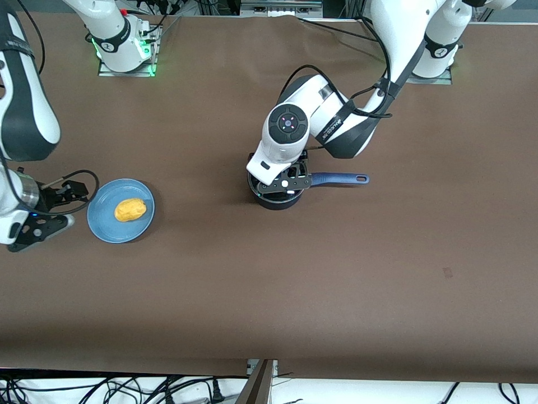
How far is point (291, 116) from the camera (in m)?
0.626
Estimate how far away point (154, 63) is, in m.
1.281
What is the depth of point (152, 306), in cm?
101.0
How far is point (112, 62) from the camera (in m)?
1.218
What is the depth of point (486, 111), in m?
1.213
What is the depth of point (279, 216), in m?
1.096
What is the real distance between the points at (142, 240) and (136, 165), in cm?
24.4
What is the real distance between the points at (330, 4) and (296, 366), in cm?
221.8
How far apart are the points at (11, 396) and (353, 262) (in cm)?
95.8
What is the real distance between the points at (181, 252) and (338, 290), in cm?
46.1
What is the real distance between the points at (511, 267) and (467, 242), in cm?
13.5
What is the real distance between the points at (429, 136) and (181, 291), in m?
0.907
